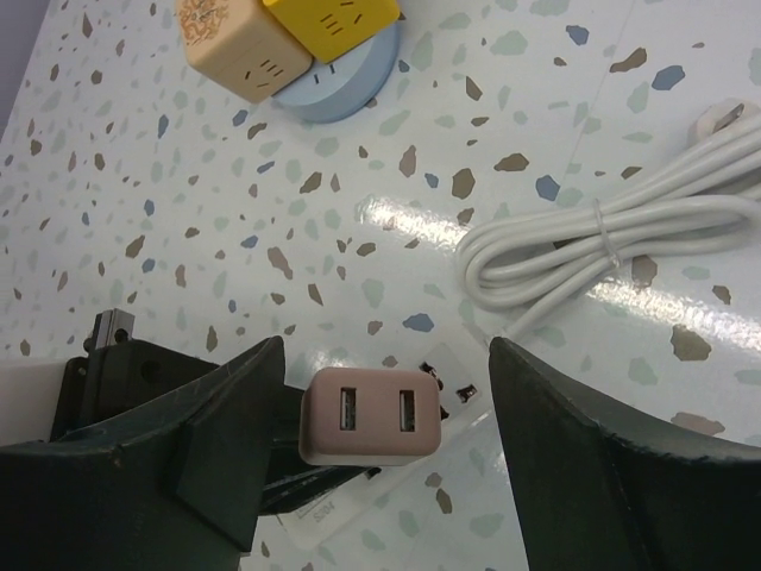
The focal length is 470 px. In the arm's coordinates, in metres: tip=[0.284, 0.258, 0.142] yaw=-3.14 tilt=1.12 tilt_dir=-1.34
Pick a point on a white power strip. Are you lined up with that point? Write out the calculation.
White power strip: pixel (466, 393)
Where the gripper would land, going straight down: (471, 361)
Error right in the picture ≈ -0.003 m
Error up in the picture ≈ -0.016 m
Picture right, in the arm's axes = (cos(yaw), sin(yaw)) = (cos(-3.14), sin(-3.14)) = (-1.000, -0.002)
Picture up, in the arm's axes = (-sin(yaw), cos(yaw)) = (0.002, -1.000)
Move = error right × picture right + error up × picture up = -0.003 × (-1.000, -0.002) + (-0.016) × (0.002, -1.000) = (0.003, 0.016) m
New position = tip + move = (0.284, 0.258) + (0.003, 0.016) = (0.287, 0.274) m
Distance to move = √(0.003² + 0.016²) = 0.016 m
Lined up (within 0.02 m)? 0.016 < 0.02, so yes
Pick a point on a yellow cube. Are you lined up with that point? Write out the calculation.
Yellow cube: pixel (328, 26)
Where the gripper would land, going straight down: (471, 361)
Error right in the picture ≈ -0.069 m
Error up in the picture ≈ 0.192 m
Picture right, in the arm's axes = (cos(yaw), sin(yaw)) = (cos(-3.14), sin(-3.14)) = (-1.000, -0.002)
Picture up, in the arm's axes = (-sin(yaw), cos(yaw)) = (0.002, -1.000)
Move = error right × picture right + error up × picture up = -0.069 × (-1.000, -0.002) + 0.192 × (0.002, -1.000) = (0.069, -0.192) m
New position = tip + move = (0.284, 0.258) + (0.069, -0.192) = (0.353, 0.066) m
Distance to move = √(0.069² + (-0.192)²) = 0.204 m
Lined up (within 0.02 m)? 0.204 ≥ 0.02, so no
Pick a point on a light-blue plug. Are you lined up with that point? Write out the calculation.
Light-blue plug: pixel (331, 92)
Where the gripper would land, going straight down: (471, 361)
Error right in the picture ≈ -0.084 m
Error up in the picture ≈ 0.172 m
Picture right, in the arm's axes = (cos(yaw), sin(yaw)) = (cos(-3.14), sin(-3.14)) = (-1.000, -0.002)
Picture up, in the arm's axes = (-sin(yaw), cos(yaw)) = (0.002, -1.000)
Move = error right × picture right + error up × picture up = -0.084 × (-1.000, -0.002) + 0.172 × (0.002, -1.000) = (0.084, -0.172) m
New position = tip + move = (0.284, 0.258) + (0.084, -0.172) = (0.368, 0.086) m
Distance to move = √(0.084² + (-0.172)²) = 0.191 m
Lined up (within 0.02 m)? 0.191 ≥ 0.02, so no
